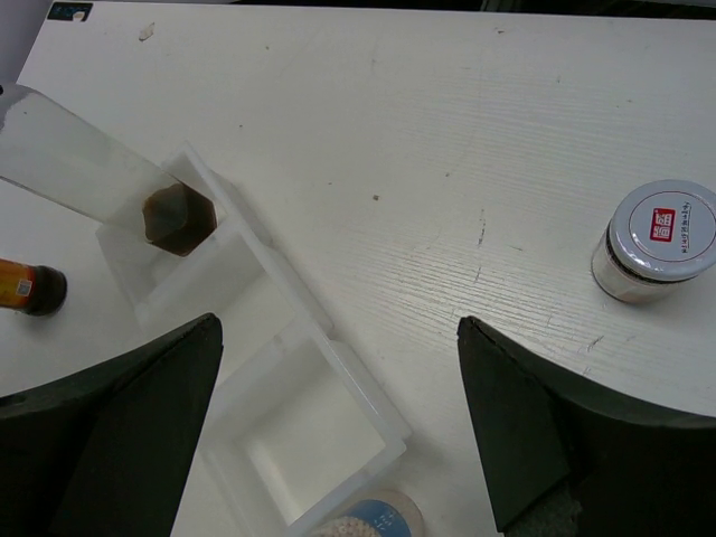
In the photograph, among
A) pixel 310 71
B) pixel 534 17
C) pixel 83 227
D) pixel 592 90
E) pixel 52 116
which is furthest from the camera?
pixel 83 227

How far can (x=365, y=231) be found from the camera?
43.7cm

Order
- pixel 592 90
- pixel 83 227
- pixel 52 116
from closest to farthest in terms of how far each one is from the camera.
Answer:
pixel 52 116, pixel 592 90, pixel 83 227

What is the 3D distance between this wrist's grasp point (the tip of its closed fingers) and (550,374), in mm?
74

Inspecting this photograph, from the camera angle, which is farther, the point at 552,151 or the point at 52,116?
the point at 552,151

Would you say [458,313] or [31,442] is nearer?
[31,442]

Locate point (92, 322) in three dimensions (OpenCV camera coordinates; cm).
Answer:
(-33.2, 5.9, 54.1)

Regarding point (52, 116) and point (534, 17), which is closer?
point (52, 116)

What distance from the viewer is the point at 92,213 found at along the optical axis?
1.253 feet

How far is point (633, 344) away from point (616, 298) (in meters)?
0.037

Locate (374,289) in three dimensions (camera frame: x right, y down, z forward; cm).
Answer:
(1.5, 1.3, 41.9)

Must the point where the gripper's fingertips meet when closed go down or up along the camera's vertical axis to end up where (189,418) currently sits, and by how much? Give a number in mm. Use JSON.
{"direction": "down", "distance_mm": 23}

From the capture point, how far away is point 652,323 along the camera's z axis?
33.2 centimetres

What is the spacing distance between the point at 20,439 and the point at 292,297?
29.8cm

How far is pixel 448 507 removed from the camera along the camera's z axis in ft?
1.160

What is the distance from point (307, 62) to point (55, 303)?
1.454 ft

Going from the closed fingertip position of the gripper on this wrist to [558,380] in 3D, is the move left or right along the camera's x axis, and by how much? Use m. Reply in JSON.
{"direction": "right", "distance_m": 0.047}

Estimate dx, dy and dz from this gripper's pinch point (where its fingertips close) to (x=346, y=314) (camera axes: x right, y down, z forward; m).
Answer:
(-0.005, 0.022, 0.274)

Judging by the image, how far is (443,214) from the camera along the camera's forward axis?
0.412 m

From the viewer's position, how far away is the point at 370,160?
0.452m

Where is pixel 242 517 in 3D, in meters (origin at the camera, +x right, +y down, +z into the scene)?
(-0.098, 0.204, 0.366)

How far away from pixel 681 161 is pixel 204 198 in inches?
16.79

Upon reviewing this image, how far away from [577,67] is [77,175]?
44.1 cm

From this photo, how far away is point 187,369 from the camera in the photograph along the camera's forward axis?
11.9 cm

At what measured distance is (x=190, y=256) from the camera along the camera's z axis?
0.408m

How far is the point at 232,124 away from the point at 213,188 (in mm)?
156

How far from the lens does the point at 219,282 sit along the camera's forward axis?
0.430 metres
